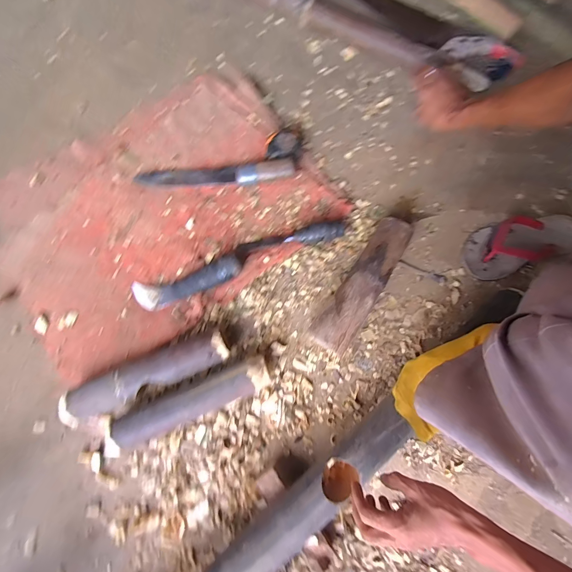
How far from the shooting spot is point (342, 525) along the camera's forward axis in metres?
0.50

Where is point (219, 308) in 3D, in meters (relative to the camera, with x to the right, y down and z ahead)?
(-0.123, 0.042, 0.573)

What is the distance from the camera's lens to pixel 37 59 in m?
0.69

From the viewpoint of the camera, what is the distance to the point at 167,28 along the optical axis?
2.282ft

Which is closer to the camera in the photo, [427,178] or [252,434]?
[252,434]

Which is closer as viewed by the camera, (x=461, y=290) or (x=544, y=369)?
(x=544, y=369)

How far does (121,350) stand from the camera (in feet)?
1.79

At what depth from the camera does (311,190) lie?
2.030ft

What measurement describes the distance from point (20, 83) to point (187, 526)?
0.94m

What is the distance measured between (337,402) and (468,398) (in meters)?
0.28

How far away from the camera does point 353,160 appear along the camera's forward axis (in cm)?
63.1

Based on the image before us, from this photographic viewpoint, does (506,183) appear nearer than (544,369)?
No

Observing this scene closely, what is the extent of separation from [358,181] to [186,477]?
0.62 meters

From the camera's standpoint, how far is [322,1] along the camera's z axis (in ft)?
2.12

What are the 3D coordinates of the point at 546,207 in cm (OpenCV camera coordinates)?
(49.9, -15.0, 59.6)

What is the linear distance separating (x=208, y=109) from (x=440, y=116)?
1.467 feet

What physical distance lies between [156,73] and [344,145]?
43.7 centimetres

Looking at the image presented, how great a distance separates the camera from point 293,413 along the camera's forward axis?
54.2 centimetres

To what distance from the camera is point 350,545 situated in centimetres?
50.2

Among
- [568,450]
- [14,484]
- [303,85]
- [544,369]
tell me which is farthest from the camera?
[303,85]

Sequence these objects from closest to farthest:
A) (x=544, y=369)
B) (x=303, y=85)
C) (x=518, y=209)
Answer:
(x=544, y=369) → (x=518, y=209) → (x=303, y=85)

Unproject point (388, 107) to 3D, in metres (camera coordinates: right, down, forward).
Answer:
(0.212, -0.369, 0.643)

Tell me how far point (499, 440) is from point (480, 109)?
16.83 inches
